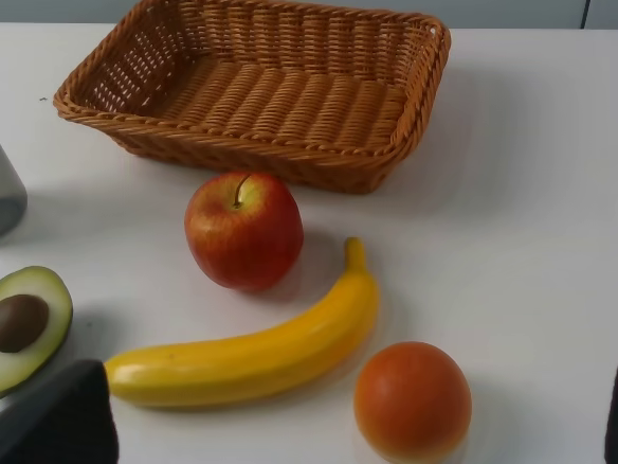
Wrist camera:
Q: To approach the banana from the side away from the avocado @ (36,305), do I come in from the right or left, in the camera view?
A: right
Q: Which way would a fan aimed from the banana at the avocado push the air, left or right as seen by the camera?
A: left
